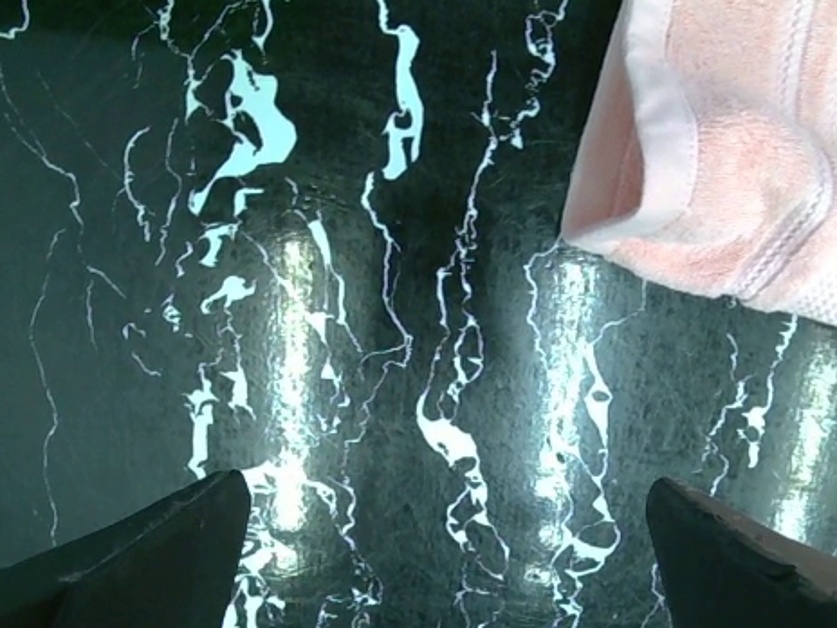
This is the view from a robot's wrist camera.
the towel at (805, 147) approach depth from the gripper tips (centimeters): 12.6
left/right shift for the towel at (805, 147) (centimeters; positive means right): 11.3
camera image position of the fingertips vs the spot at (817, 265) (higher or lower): lower
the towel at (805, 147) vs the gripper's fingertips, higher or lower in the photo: higher
